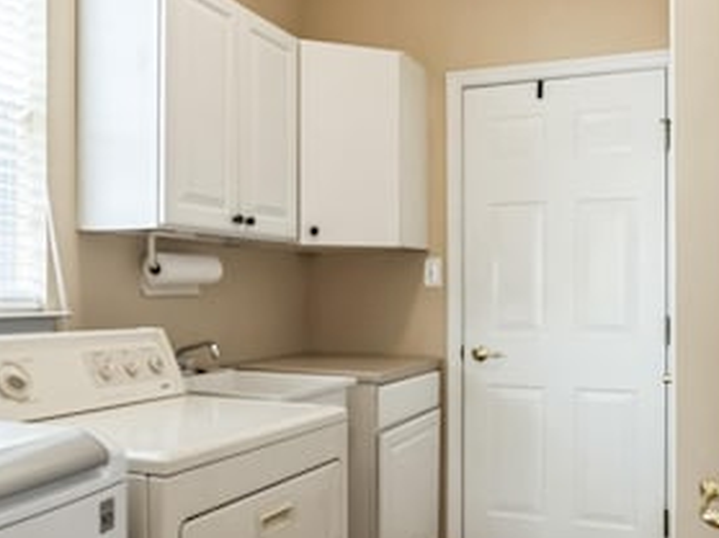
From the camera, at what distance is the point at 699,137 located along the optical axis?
5.99 ft

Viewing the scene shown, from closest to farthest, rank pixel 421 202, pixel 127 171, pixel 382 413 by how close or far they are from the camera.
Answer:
pixel 127 171 → pixel 382 413 → pixel 421 202

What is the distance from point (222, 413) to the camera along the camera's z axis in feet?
5.93

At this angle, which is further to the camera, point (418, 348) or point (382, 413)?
point (418, 348)

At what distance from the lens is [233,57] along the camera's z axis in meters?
2.52

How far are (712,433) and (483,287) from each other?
1.50m

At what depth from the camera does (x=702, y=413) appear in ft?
5.91

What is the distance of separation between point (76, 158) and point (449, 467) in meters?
1.95

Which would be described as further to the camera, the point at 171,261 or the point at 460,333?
the point at 460,333

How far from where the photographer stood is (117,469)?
128cm

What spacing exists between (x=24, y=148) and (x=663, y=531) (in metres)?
2.63

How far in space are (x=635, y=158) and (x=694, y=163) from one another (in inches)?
46.7

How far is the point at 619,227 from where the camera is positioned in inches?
117

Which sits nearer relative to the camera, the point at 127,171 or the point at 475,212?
the point at 127,171

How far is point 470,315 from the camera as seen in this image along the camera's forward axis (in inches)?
127

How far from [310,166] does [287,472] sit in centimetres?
150

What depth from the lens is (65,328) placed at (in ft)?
7.25

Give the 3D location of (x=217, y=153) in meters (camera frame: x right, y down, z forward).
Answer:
(-0.45, -0.37, 2.43)

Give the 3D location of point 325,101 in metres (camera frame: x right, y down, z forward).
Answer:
(-0.13, -0.64, 2.94)

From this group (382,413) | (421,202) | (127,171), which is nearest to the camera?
(127,171)

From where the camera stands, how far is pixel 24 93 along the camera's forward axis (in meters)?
2.15

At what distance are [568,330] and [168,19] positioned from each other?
192 centimetres

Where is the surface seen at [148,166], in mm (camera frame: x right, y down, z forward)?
(-601, -291, 2179)
